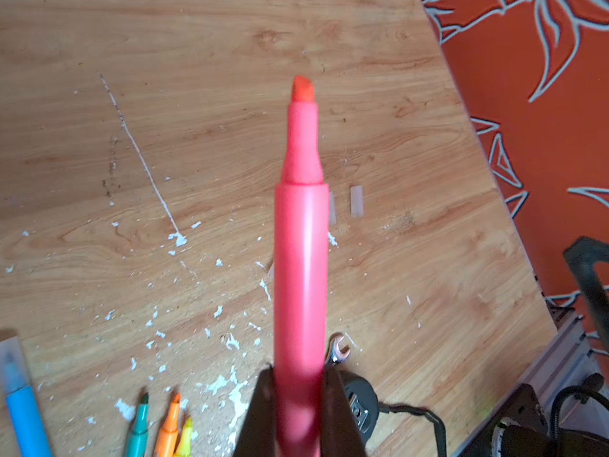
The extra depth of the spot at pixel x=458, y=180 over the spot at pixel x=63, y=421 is 276 millimeters.
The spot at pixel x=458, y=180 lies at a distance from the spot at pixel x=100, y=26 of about 531 millimeters.
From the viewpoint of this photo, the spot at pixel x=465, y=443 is 408 millimeters away.
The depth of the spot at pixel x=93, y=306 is 251 millimeters.
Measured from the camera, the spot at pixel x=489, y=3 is 546 millimeters away.
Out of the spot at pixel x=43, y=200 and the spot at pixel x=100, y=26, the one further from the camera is the spot at pixel x=100, y=26.
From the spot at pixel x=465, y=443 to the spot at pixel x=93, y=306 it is 463 millimeters.
